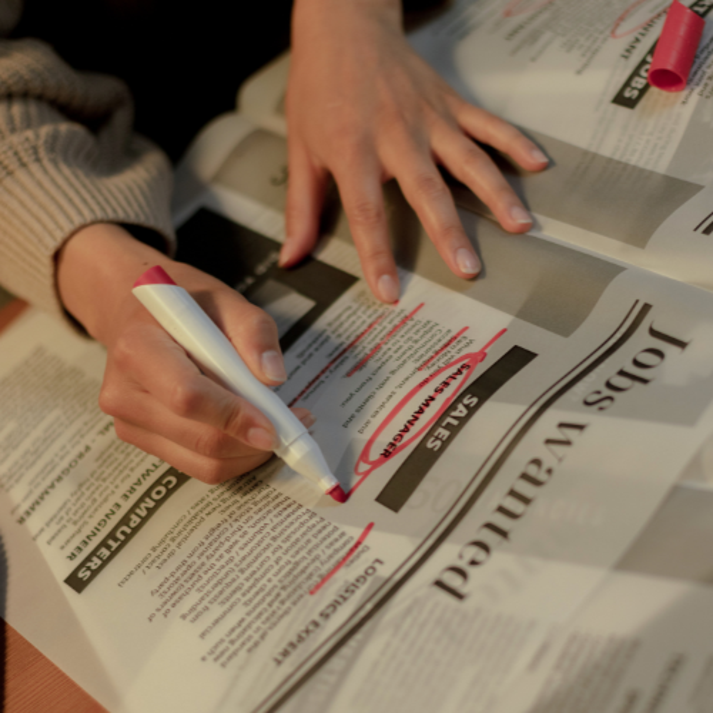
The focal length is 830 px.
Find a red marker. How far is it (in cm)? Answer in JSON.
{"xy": [233, 372], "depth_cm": 31.1}
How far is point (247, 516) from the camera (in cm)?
32.3
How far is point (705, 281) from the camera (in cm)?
34.1
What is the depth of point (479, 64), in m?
0.449
